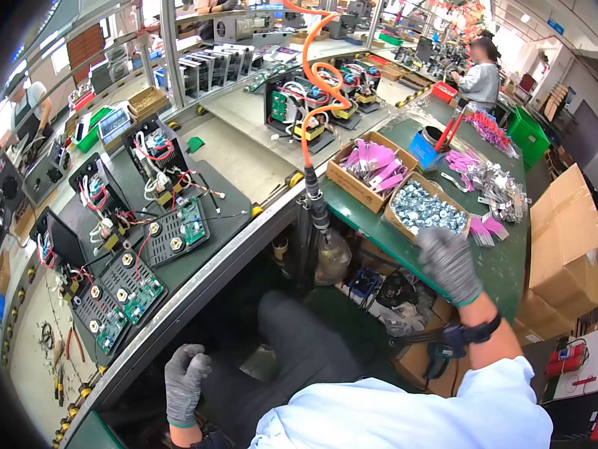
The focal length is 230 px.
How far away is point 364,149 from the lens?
55.9 cm

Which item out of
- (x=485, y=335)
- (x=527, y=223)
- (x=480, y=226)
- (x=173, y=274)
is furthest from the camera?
(x=527, y=223)

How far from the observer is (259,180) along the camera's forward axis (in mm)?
660

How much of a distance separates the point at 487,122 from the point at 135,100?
5.797 feet

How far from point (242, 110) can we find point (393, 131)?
545 mm

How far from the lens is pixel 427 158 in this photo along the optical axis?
0.58 m

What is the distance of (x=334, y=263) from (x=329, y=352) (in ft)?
1.42

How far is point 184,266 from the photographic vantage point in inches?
17.47

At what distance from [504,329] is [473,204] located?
48.2cm

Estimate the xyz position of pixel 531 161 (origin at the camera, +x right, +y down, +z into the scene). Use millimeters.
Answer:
(2333, -667, 1345)

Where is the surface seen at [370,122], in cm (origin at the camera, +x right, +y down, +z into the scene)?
(24.6, -36.5, 73.4)

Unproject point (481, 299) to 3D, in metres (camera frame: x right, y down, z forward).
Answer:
(0.294, 0.125, 0.272)

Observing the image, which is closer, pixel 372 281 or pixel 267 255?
pixel 372 281

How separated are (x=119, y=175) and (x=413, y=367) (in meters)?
1.38

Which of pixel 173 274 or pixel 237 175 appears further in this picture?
pixel 237 175

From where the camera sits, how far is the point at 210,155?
2.448ft

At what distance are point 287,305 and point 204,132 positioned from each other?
2.295 ft

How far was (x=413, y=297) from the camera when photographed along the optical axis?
0.99 meters

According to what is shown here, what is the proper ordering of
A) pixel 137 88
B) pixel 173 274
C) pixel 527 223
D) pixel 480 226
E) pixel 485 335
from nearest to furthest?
pixel 485 335 < pixel 173 274 < pixel 480 226 < pixel 527 223 < pixel 137 88

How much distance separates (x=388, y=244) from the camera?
19.97 inches

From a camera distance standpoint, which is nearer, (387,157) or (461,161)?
(387,157)

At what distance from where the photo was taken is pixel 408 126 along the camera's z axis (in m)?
0.74

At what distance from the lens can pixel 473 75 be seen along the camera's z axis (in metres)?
0.99
